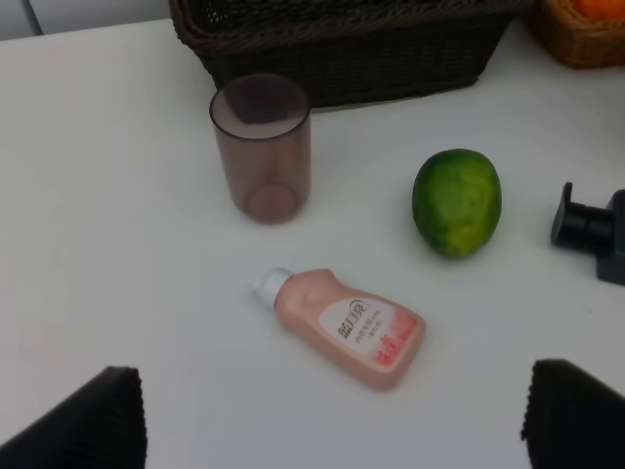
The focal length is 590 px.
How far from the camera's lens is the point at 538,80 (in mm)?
566

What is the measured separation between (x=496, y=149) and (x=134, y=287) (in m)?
0.320

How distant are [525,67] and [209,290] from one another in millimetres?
375

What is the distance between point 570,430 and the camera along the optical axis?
103mm

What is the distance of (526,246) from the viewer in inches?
17.85

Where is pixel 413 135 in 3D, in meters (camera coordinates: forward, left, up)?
(0.525, -0.085, 0.092)

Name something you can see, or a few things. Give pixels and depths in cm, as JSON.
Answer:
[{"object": "mauve cup", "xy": [261, 147], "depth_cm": 38.8}]

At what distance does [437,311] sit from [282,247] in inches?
4.90

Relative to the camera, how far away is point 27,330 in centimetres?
41.1

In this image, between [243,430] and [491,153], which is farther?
[491,153]

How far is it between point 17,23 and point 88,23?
7.2 centimetres

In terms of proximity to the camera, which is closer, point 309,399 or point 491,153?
point 309,399

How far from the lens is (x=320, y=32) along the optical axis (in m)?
0.454

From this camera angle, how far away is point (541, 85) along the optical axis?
562mm

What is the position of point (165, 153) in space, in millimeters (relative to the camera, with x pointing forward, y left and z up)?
(510, 131, 73)

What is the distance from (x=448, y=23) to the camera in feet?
1.558

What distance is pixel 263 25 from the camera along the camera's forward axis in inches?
23.54
